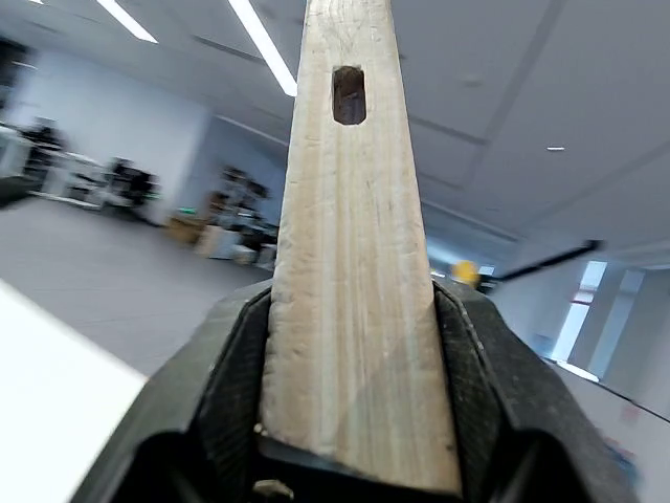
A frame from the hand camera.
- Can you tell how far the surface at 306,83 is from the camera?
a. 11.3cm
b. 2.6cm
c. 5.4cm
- a. 11.3cm
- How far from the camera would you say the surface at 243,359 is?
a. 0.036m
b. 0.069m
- b. 0.069m
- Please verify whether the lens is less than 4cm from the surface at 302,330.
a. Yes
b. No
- b. No
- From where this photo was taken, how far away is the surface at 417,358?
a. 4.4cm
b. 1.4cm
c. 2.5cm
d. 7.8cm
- d. 7.8cm
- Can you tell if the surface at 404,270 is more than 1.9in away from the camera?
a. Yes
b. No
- a. Yes
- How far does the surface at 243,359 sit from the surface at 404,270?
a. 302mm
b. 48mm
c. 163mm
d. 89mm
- b. 48mm
